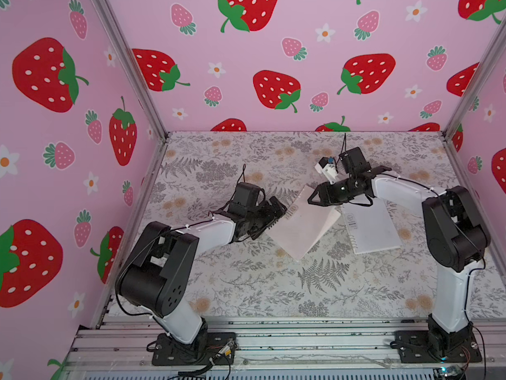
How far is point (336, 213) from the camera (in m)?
0.989
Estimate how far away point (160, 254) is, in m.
0.524
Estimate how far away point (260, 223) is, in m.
0.834
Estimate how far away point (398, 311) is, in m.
0.812
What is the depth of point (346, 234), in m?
0.954
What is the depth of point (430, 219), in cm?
53.9
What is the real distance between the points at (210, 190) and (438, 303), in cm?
76.2
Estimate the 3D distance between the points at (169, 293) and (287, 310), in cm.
44.9
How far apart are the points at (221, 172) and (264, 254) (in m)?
0.361
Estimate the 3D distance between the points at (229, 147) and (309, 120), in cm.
33.8
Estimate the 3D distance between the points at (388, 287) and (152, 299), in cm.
64.5
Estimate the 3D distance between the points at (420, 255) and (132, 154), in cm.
100.6
